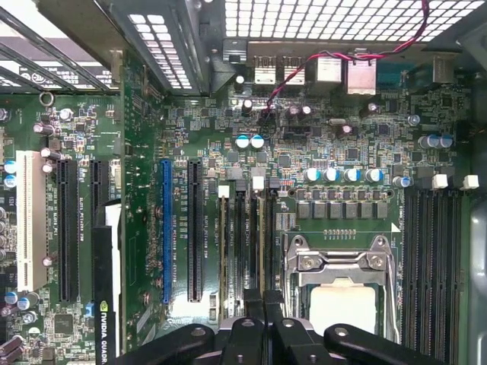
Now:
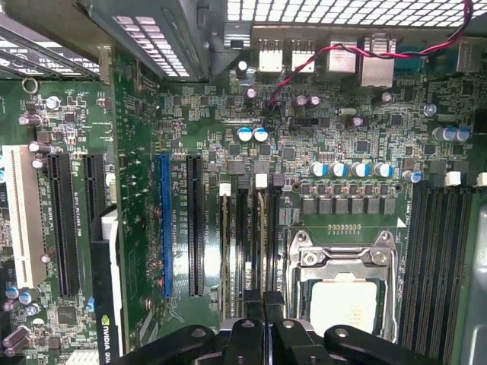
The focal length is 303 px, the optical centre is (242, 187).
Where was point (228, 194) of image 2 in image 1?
[227, 196]
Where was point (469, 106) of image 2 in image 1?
[449, 117]
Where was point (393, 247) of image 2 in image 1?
[389, 252]
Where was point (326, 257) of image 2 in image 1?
[323, 261]
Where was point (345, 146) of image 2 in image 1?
[336, 154]
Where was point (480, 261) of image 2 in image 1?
[477, 265]
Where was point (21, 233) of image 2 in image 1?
[26, 235]
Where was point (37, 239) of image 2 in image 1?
[41, 243]
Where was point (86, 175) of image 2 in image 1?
[92, 179]
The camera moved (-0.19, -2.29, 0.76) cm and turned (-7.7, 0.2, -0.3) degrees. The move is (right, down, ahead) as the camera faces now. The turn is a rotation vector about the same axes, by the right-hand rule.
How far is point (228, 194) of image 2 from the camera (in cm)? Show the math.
Match in image 1: (227, 196)
Lens distortion: small
Without the rotation = (227, 196) rotated by (7.7, -0.2, 0.3) degrees = (226, 155)
Shift in y = 155 - 194 = -39 px
Pixels from centre = 155 - 187 = -32 px
Depth = (focal length * move down - pixels from centre * move ahead) / shift = (303 * (-2.29) - (-32) * 0.76) / (-39) = (-693.87 - (-24.32)) / (-39) = -669.55 / (-39) = 17.2 cm
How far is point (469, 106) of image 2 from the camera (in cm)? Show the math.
Match in image 1: (449, 117)
Lens distortion: small
Without the rotation = (449, 117) rotated by (7.7, -0.2, 0.3) degrees = (456, 74)
Shift in y = 74 - 106 = -32 px
Pixels from centre = 74 - 187 = -113 px
Depth = (focal length * move down - pixels from centre * move ahead) / shift = (303 * (-2.29) - (-113) * 0.76) / (-32) = (-693.87 - (-85.88)) / (-32) = -607.99 / (-32) = 19.0 cm
